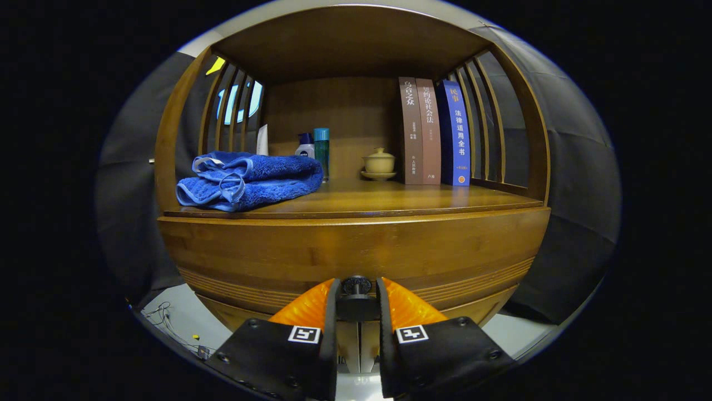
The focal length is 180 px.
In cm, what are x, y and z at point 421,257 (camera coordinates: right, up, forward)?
(5.6, -5.0, 15.2)

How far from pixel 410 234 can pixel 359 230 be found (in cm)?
4.3

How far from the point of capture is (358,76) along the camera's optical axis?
1.320ft

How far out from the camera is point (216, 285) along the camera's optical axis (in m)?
0.144

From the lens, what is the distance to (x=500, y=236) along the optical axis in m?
0.151

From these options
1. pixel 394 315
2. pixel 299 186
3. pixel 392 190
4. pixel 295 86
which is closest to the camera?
pixel 394 315

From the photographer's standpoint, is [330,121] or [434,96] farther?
[330,121]

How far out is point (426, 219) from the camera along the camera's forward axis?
5.79 inches

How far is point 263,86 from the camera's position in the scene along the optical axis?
36.5 cm

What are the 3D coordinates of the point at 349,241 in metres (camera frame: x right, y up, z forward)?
(-0.008, -0.031, 0.146)

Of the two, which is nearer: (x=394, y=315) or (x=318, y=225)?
(x=394, y=315)

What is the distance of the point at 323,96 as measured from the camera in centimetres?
41.8

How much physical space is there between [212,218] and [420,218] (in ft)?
0.675

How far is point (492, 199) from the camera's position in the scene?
193 millimetres

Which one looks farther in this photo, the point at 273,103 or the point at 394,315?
the point at 273,103

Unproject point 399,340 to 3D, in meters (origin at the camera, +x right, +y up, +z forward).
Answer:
(0.017, -0.065, 0.057)

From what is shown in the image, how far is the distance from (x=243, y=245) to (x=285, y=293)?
67 millimetres

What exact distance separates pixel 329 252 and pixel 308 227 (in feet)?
0.096

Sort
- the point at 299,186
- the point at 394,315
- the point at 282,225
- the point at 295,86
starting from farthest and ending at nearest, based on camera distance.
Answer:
1. the point at 295,86
2. the point at 299,186
3. the point at 282,225
4. the point at 394,315

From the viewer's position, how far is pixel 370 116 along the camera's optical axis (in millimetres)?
443

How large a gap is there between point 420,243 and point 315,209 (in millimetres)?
100

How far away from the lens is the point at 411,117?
296 mm

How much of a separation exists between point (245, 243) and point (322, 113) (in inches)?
17.59
